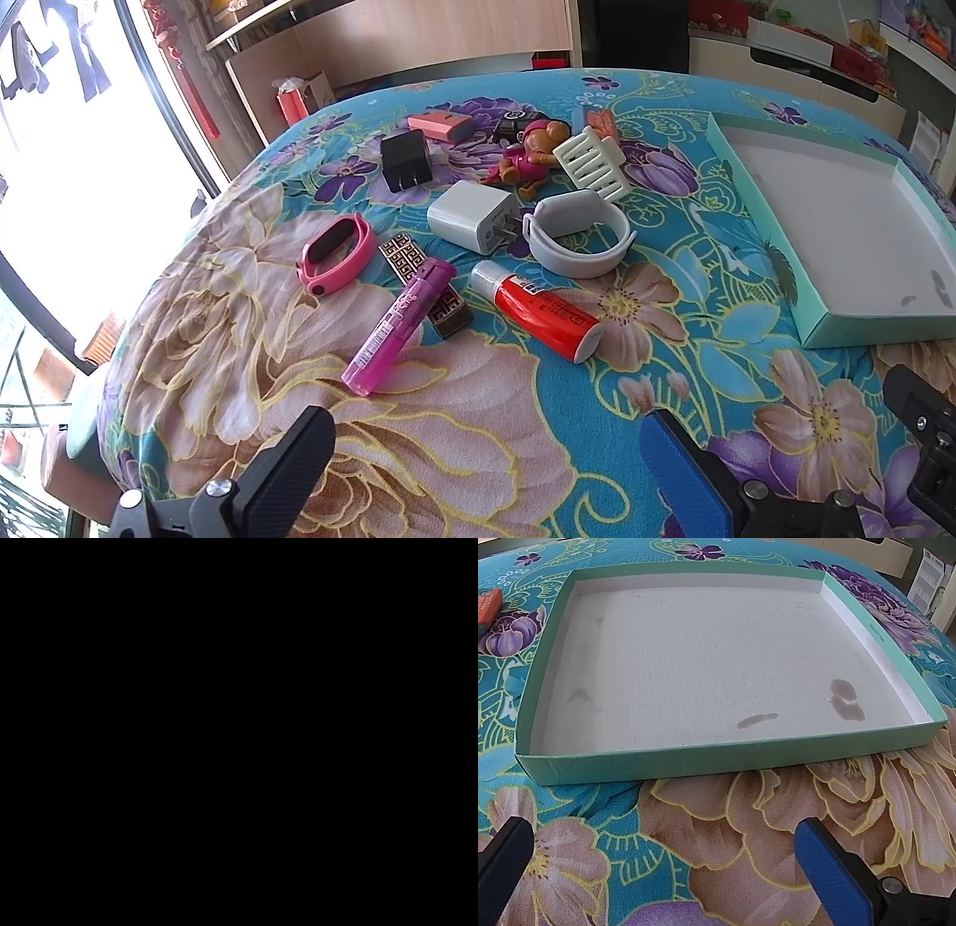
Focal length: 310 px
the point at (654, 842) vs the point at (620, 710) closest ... The point at (654, 842).
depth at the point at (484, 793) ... 141 mm.
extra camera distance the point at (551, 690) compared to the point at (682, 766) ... 34 mm.
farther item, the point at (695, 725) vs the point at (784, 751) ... The point at (695, 725).
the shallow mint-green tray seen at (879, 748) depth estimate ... 190 mm.
